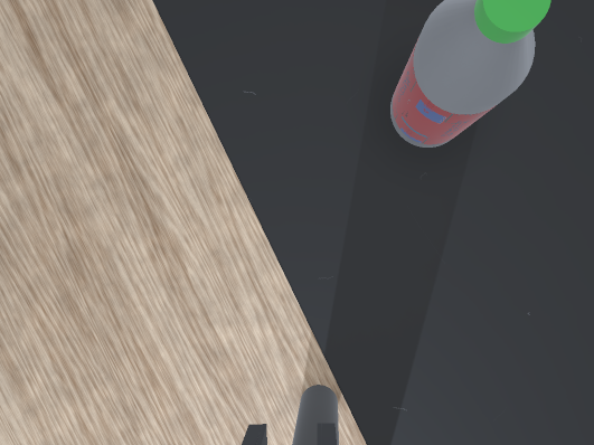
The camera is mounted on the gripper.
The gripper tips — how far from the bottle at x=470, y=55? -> roughly 20.6 centimetres
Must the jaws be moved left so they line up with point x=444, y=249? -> no
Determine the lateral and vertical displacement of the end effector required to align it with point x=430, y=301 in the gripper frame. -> 10.7 centimetres right, then 1.2 centimetres up
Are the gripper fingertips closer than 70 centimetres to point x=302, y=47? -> yes
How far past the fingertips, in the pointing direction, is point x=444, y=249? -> roughly 26.1 centimetres
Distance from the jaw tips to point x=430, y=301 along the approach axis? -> roughly 26.2 centimetres
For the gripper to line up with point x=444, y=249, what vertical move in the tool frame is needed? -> 5.7 centimetres up
